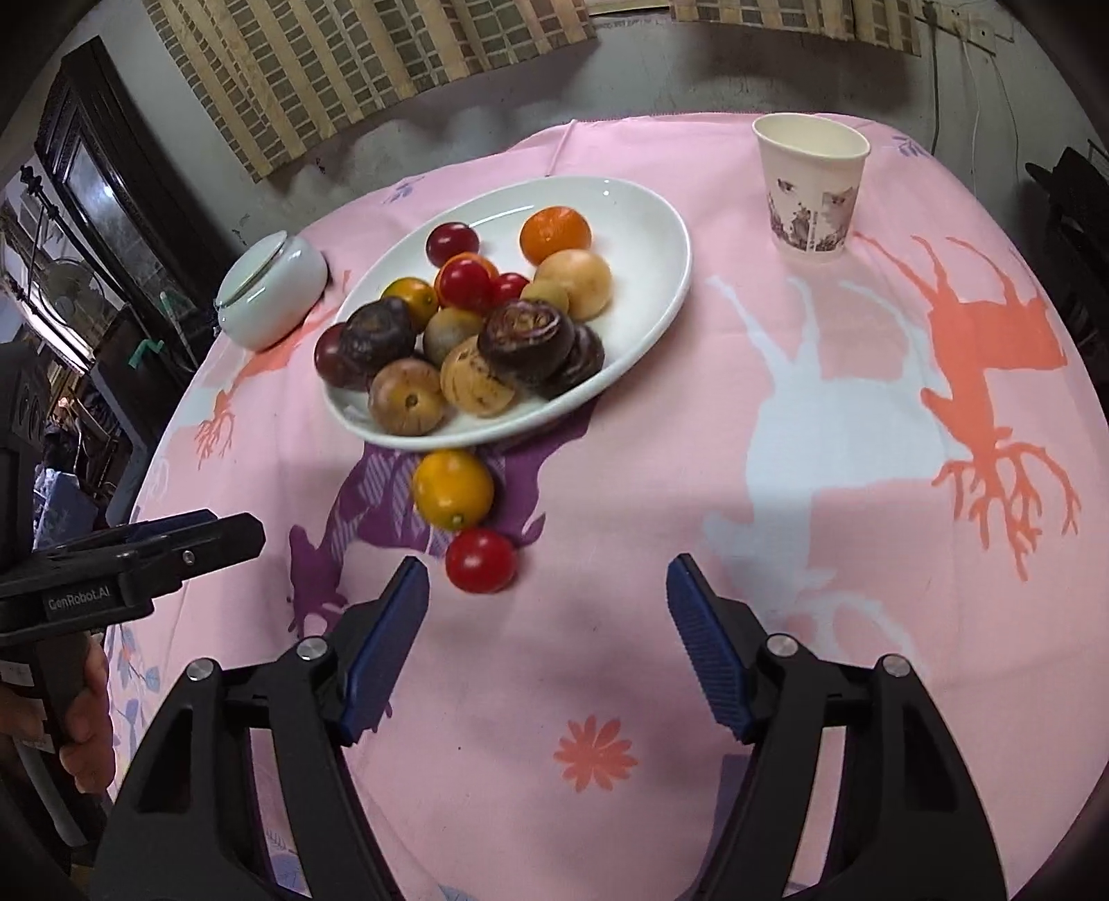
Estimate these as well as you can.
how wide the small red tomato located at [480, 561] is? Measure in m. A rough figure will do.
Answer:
About 0.03 meters
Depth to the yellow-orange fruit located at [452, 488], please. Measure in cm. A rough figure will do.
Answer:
About 18 centimeters
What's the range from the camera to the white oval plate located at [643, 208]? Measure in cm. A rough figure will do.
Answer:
About 25 centimeters
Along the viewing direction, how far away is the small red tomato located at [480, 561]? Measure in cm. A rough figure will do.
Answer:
About 17 centimeters
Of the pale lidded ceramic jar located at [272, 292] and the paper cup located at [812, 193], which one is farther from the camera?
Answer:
The pale lidded ceramic jar
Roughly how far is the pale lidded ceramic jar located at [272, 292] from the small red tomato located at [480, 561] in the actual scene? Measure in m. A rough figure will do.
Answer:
About 0.36 meters
